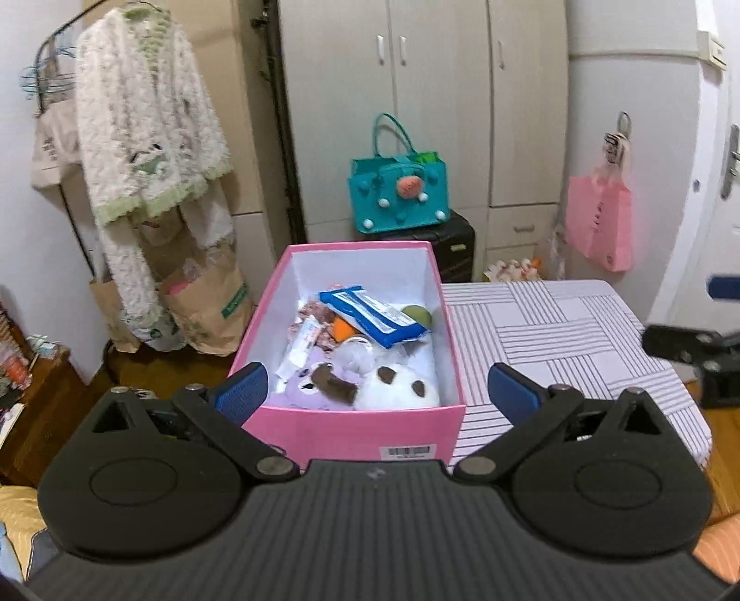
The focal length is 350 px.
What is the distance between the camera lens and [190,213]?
108.6 cm

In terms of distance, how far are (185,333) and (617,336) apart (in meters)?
1.220

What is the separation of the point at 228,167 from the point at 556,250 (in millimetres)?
1255

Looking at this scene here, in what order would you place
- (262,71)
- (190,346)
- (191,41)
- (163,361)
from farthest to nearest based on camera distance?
(190,346)
(163,361)
(262,71)
(191,41)

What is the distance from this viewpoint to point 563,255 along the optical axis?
1231 millimetres

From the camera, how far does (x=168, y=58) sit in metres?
0.724

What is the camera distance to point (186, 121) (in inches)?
34.41

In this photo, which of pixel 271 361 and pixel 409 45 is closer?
pixel 271 361

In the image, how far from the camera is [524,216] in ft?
4.193

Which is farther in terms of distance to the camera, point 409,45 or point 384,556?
point 409,45

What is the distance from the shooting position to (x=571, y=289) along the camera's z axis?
53.4 centimetres

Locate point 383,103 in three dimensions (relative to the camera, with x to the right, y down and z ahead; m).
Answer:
(0.034, -0.583, 0.996)

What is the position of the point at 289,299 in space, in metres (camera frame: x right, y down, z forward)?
(-0.116, 0.019, 0.471)

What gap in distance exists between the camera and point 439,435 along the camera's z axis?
0.857ft

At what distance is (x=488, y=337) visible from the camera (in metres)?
0.456

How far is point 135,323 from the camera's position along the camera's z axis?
82.7 centimetres

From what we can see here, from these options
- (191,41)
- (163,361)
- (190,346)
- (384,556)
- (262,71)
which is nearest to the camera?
(384,556)

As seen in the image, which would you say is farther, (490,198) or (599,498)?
(490,198)

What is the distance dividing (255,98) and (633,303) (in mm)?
1475

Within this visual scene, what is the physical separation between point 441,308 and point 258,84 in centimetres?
117.9

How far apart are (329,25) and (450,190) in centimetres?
71.1

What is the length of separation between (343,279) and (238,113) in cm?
90.5

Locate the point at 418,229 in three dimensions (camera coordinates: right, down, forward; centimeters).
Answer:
(13.9, -17.4, 105.0)
